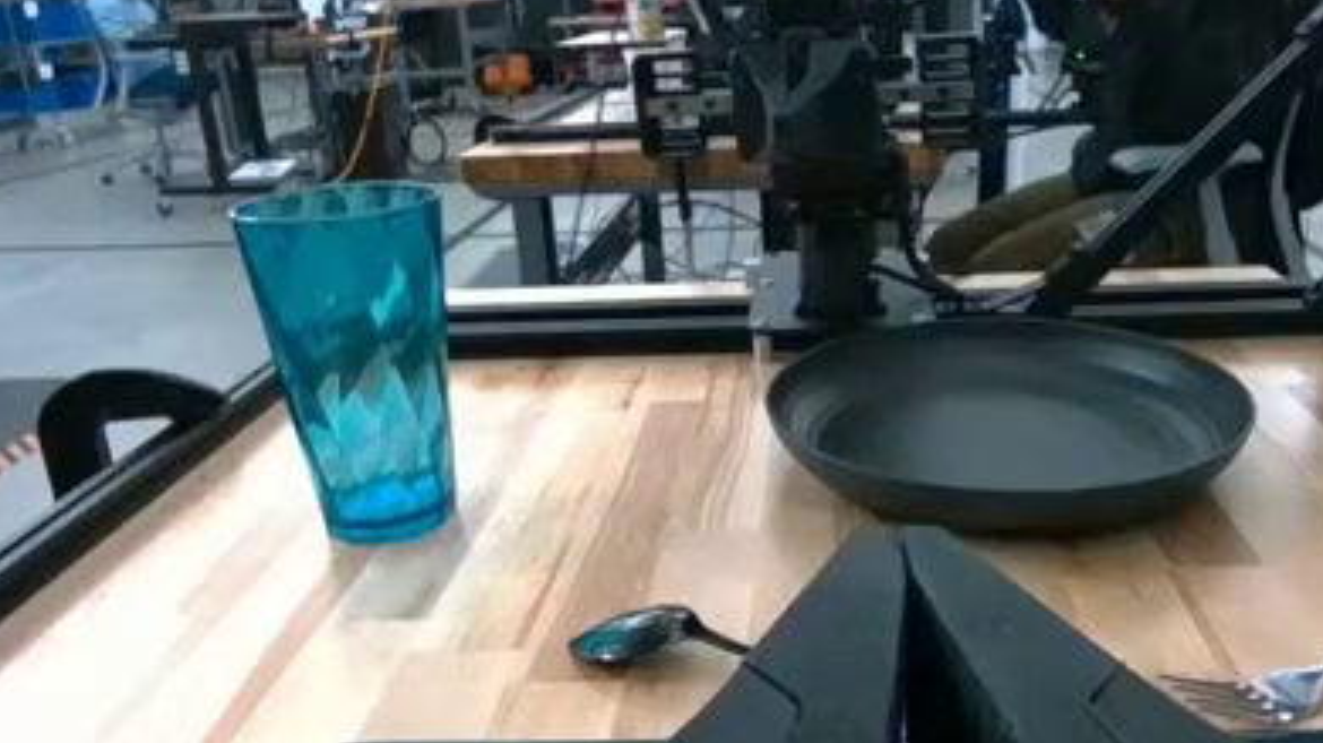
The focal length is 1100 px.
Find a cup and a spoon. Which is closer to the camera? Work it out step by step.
Cup: at (344, 242), depth ≈ 47.5 cm
Spoon: at (639, 632), depth ≈ 42.3 cm
Comparison: 42.3 < 47.5
Closer: spoon
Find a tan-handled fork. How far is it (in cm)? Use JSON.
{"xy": [1270, 700], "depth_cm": 38.6}
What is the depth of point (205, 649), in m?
0.44
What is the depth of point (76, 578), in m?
0.50
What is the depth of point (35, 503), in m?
2.65
